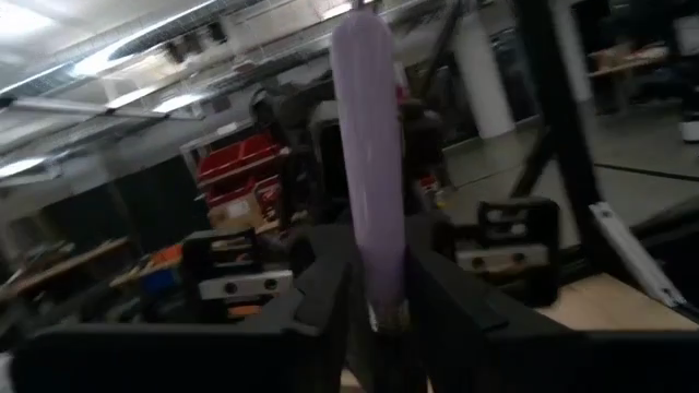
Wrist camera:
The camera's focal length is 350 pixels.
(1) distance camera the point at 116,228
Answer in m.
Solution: 4.028 m.
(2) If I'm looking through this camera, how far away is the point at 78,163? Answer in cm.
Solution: 436.8 cm.
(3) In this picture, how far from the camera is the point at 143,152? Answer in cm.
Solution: 444.3 cm.
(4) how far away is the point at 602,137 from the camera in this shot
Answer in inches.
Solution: 177.6 in.
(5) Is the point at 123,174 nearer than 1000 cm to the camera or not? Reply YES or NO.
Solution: YES.
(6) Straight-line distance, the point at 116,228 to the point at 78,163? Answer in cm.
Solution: 111.7 cm.
